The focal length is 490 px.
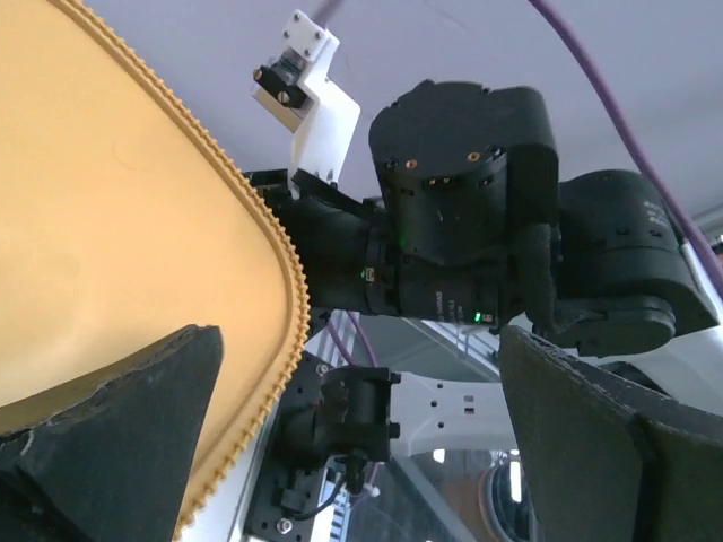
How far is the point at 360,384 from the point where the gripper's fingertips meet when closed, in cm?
29.4

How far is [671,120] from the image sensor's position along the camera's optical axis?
0.53 meters

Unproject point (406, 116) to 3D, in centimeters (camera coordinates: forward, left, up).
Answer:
(19.2, -1.7, 5.9)

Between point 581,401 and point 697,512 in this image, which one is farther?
point 581,401

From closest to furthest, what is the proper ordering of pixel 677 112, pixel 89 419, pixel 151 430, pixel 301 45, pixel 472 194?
pixel 89 419 < pixel 151 430 < pixel 472 194 < pixel 301 45 < pixel 677 112

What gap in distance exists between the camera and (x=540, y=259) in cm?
19.6

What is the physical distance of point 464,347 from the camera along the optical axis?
740 millimetres

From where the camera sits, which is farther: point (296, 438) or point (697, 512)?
point (296, 438)

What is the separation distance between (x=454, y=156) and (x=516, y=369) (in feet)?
0.26

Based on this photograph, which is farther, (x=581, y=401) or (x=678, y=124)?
(x=678, y=124)

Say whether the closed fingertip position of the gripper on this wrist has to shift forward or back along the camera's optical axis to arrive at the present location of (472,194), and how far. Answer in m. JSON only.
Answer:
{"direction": "forward", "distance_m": 0.027}

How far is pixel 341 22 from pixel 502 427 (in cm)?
41.9

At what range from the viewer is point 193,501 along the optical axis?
0.504ft

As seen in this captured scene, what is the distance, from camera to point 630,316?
0.20 meters

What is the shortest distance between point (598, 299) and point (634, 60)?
0.40 m

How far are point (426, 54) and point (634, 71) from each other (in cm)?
20.8

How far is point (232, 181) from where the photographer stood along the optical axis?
0.22m

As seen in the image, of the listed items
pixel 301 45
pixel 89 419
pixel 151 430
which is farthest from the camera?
pixel 301 45

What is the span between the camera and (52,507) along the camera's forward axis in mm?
73

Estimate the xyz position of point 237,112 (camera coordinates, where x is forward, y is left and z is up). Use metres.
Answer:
(0.607, 0.151, 0.192)

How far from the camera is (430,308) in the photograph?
0.24m

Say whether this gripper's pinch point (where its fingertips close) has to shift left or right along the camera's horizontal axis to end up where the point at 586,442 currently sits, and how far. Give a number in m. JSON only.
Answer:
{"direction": "right", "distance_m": 0.044}

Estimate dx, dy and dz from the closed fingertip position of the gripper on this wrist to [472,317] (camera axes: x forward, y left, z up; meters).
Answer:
(0.084, -0.054, -0.001)

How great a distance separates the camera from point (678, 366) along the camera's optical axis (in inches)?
9.79

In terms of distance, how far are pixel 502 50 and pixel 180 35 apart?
0.34 m

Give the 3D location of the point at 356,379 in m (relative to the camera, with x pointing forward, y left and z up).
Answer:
(0.436, 0.004, -0.096)

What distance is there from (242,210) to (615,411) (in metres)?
0.18
